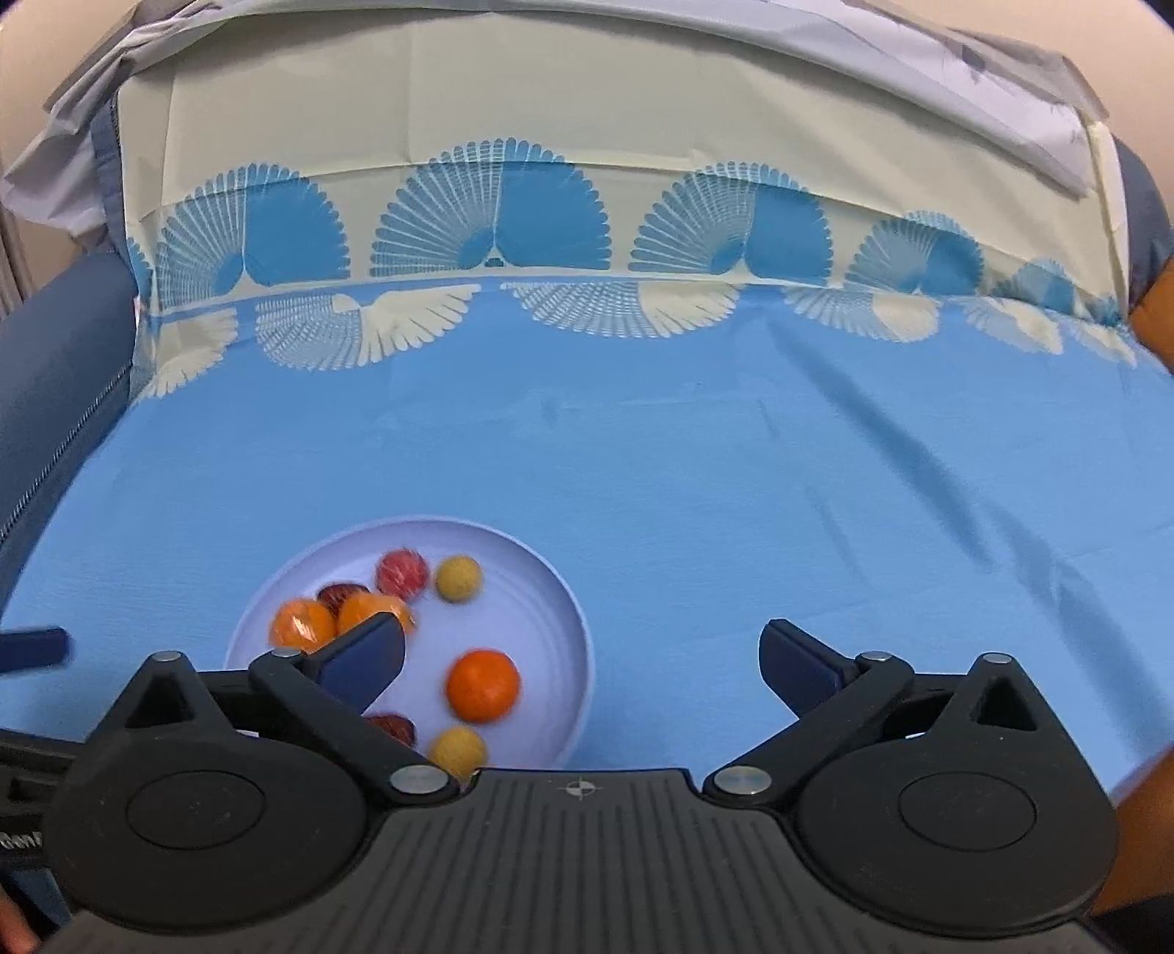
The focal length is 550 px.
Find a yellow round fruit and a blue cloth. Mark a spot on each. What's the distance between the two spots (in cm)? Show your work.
Yellow round fruit: pixel (458, 577), depth: about 30.2 cm
Blue cloth: pixel (955, 494), depth: about 34.9 cm
Difference in the image plane: about 35.7 cm
Depth difference = 34.9 - 30.2 = 4.7 cm
Distance = sqrt(difference in the image plane^2 + depth difference^2) = sqrt(35.7^2 + 4.7^2) = 36.0 cm
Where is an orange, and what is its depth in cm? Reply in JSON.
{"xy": [483, 684], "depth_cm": 24.4}
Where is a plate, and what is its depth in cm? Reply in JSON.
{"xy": [527, 614], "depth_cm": 30.0}
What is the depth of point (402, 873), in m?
0.04
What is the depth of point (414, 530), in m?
0.33
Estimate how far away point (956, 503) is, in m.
0.35
